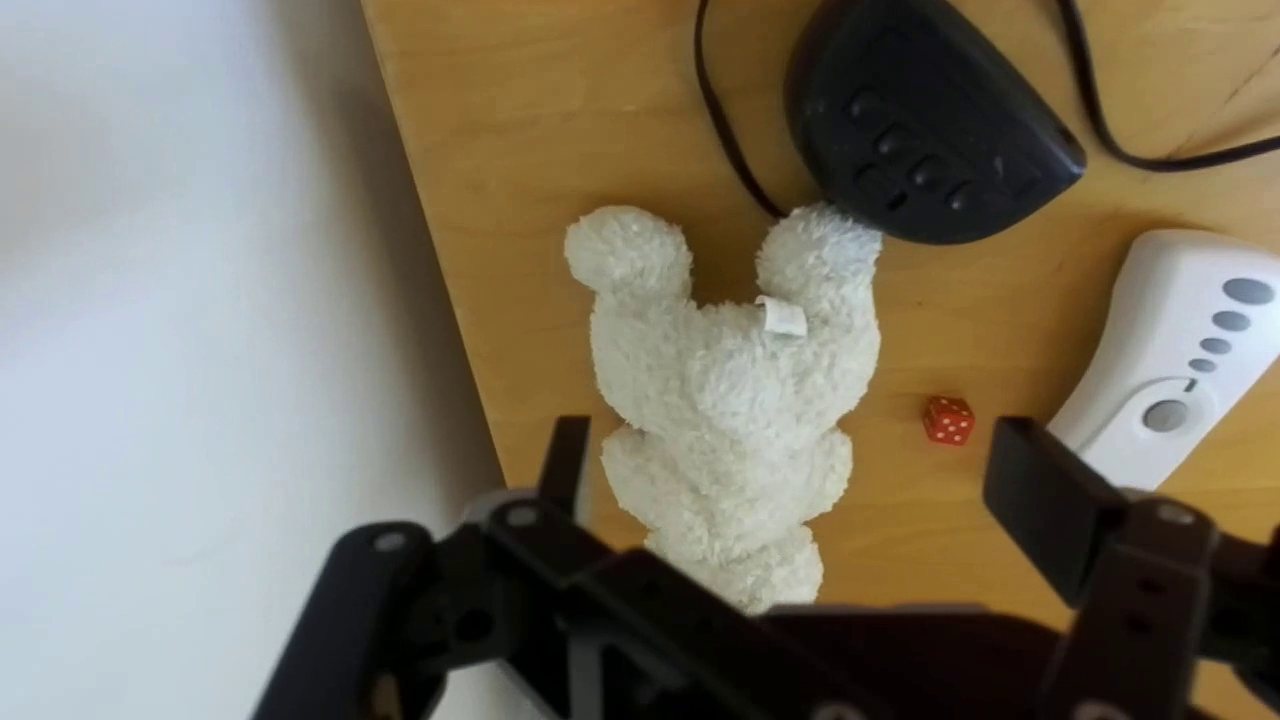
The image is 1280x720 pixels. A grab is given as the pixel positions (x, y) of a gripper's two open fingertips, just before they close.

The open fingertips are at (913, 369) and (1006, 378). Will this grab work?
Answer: No

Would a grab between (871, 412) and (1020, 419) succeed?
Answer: Yes

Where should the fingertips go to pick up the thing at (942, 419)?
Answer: [[901, 409], [990, 419]]

